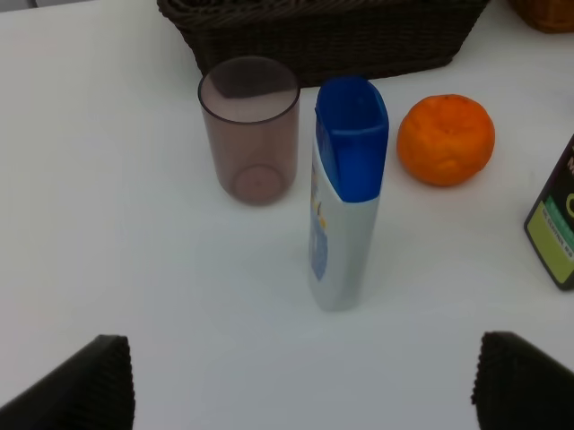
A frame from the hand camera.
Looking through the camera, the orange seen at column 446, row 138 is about 0.409 meters away.
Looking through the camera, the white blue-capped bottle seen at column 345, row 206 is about 0.277 meters away.
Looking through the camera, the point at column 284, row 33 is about 0.454 meters away.
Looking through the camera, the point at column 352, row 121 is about 0.258 meters away.
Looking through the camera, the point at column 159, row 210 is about 0.435 meters away.
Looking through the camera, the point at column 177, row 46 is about 0.554 meters away.
